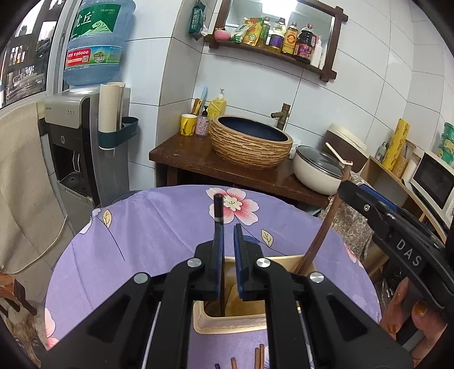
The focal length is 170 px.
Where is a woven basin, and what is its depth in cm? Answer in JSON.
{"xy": [246, 142], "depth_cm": 61.7}
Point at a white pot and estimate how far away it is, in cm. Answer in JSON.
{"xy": [317, 178], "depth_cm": 61.6}
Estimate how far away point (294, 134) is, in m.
0.980
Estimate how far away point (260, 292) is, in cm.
6.3
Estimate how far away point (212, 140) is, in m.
0.728
